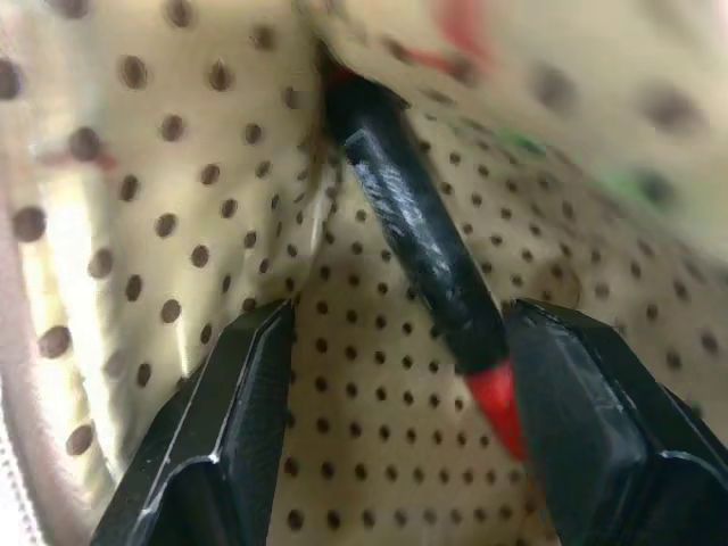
Which is farther out, the spot at pixel column 164, row 205 or the spot at pixel column 324, row 228? Answer: The spot at pixel column 324, row 228
Does the spot at pixel column 381, row 380 or the spot at pixel column 302, row 125 sit farther from the camera? Answer: The spot at pixel column 381, row 380
Give the 3D distance separating the marker at column 416, row 245 and the spot at pixel column 324, row 228. A rough figure will do. Don't use digits. Answer: One inch
Estimate depth: the marker at column 416, row 245. A rough figure will do. Don't use digits. Answer: Five inches
